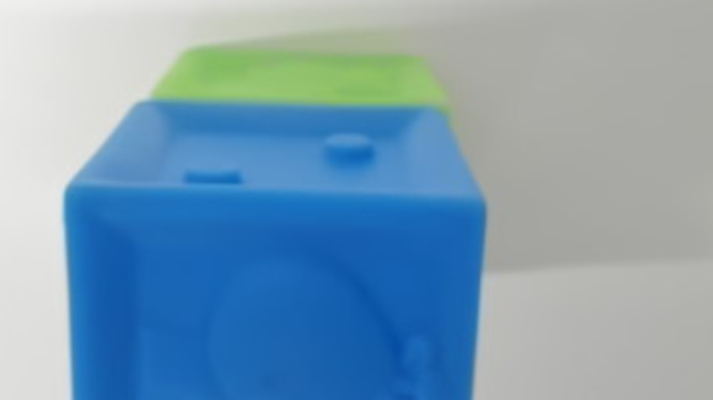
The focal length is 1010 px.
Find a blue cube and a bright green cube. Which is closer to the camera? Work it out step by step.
Blue cube: pixel (278, 258), depth ≈ 13.2 cm
Bright green cube: pixel (207, 75), depth ≈ 20.1 cm
Depths: 13.2 < 20.1
Closer: blue cube
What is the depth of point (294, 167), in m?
0.144
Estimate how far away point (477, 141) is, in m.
0.229
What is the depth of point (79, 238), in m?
0.129
